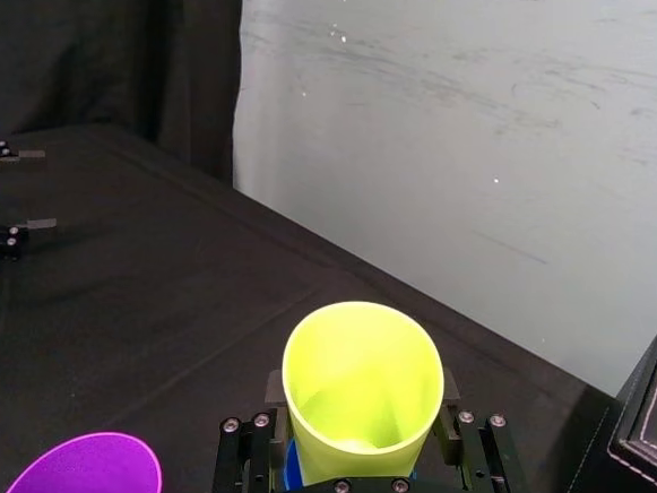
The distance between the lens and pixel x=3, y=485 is 26.8 cm.
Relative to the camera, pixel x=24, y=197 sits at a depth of 55.2 cm.
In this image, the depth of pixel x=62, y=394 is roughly 32.4 cm.
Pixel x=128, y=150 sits 70.0 cm from the camera.
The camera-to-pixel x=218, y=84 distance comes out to 76.9 cm.
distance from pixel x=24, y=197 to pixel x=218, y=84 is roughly 36.3 cm
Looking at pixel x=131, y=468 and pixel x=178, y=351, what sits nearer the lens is pixel x=131, y=468.
